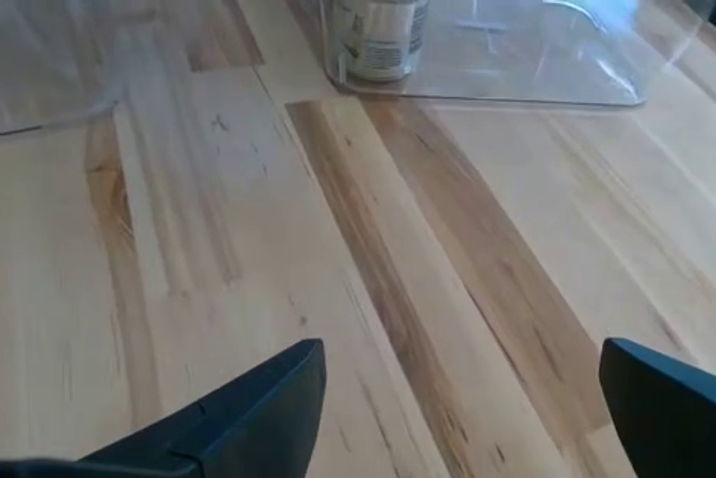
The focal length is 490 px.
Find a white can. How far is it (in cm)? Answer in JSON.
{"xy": [378, 25], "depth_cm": 27.8}
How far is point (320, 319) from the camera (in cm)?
20.9
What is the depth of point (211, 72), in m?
0.293
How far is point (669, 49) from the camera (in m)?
0.412
